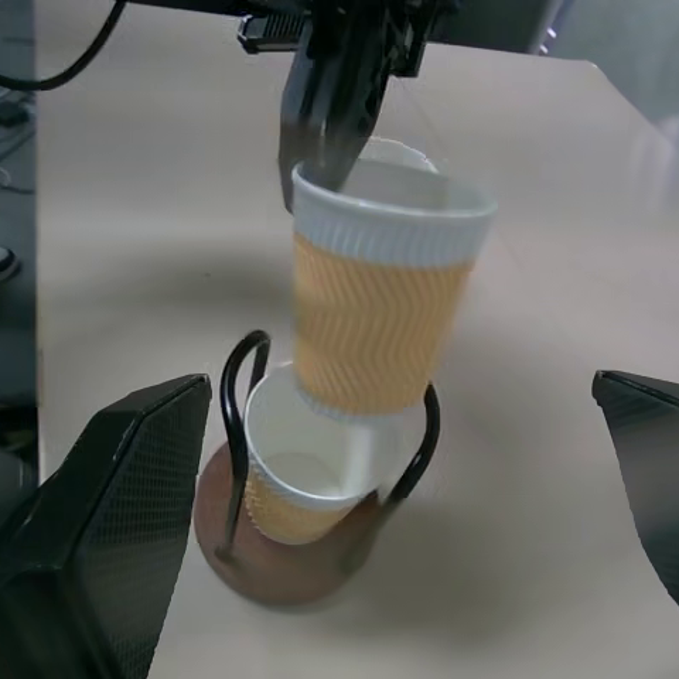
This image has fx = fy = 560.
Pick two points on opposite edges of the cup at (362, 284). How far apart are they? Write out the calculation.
True size ≈ 5.5 cm
Edges: (295, 285), (465, 284)
Size in pixels = sqrt((465 - 295)^2 + (285 - 284)^2) = 170 px
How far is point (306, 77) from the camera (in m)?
0.194
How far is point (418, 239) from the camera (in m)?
0.160
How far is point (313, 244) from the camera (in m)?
0.169
